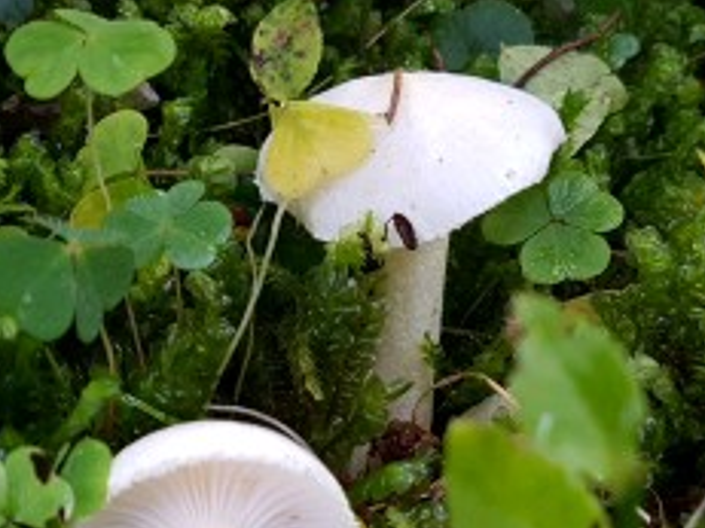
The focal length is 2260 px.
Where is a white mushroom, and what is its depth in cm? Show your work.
Location: (425, 196)
Endpoints: (392, 416), (462, 77)
Span in the image = sqrt((462 - 392)^2 + (416 - 77)^2) = 346 px
True span: about 5.6 cm
Depth = focal length * true span / span in the image = 2260 * 5.6 / 346 = 36.6 cm
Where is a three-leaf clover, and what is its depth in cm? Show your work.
Location: (556, 227)
Endpoints: (483, 233), (621, 221)
Span in the image = sqrt((621 - 483)^2 + (233 - 221)^2) = 139 px
True span: about 2.4 cm
Depth = focal length * true span / span in the image = 2260 * 2.4 / 139 = 39.0 cm
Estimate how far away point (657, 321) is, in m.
0.396
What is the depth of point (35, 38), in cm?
37.6
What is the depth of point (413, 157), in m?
0.362
